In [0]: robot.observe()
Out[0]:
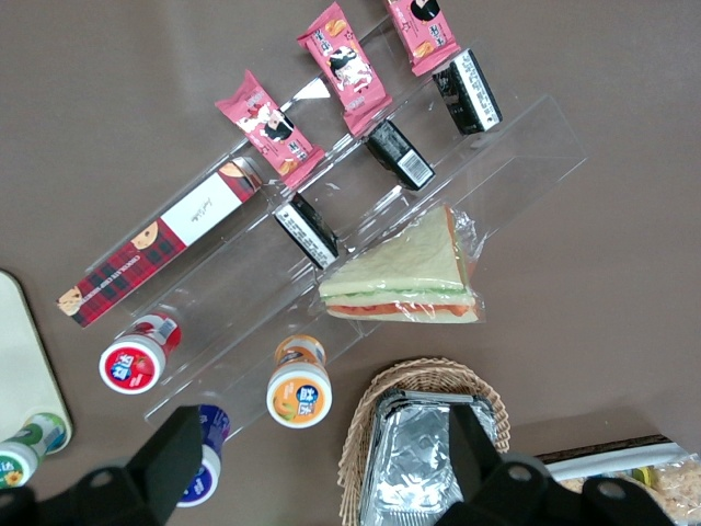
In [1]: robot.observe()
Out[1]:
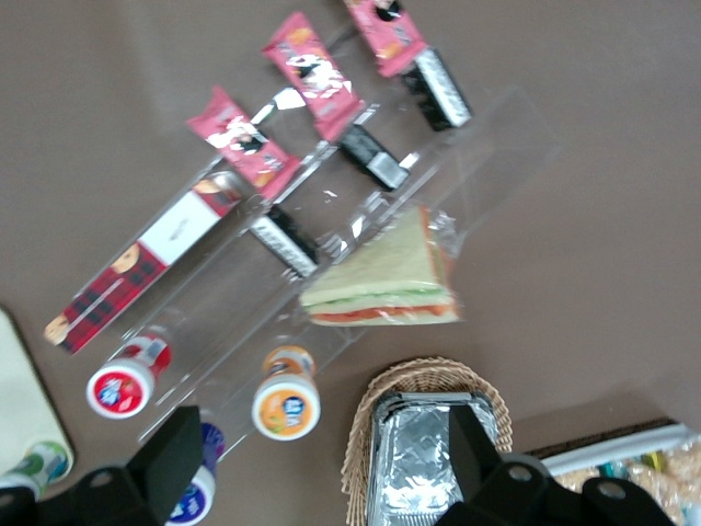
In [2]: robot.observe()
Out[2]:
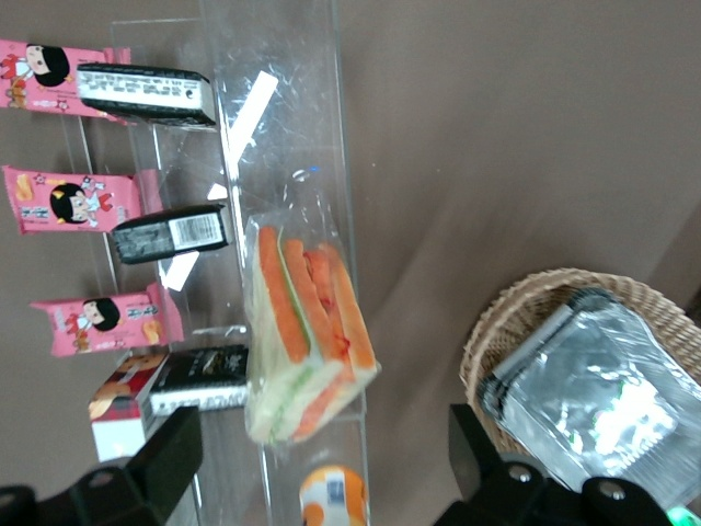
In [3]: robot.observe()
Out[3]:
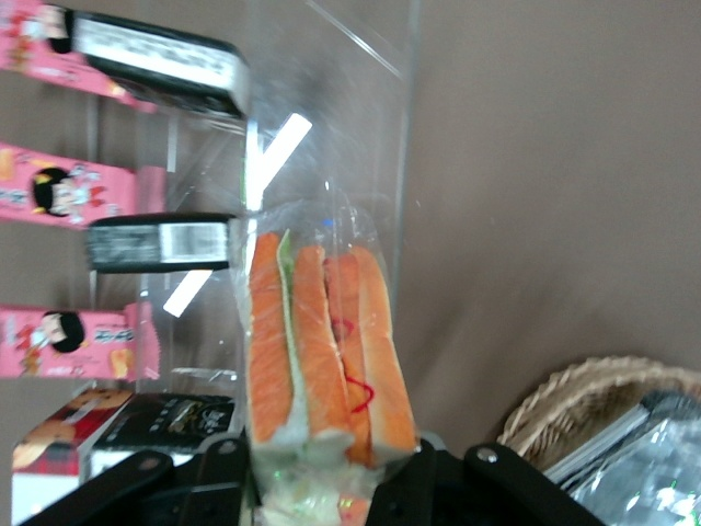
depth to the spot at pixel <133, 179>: 0.286 metres
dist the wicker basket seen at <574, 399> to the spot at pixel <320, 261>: 0.248 metres
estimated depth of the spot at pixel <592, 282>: 0.361 metres
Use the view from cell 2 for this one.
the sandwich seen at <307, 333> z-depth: 0.194 metres
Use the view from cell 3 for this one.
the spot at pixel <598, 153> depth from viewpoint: 0.348 metres
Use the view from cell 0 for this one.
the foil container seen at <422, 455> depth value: 0.594 metres
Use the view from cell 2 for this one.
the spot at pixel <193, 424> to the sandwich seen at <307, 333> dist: 0.071 metres
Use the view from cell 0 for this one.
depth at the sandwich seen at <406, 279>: 0.343 metres
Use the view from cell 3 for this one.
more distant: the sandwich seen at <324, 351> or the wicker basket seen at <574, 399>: The wicker basket
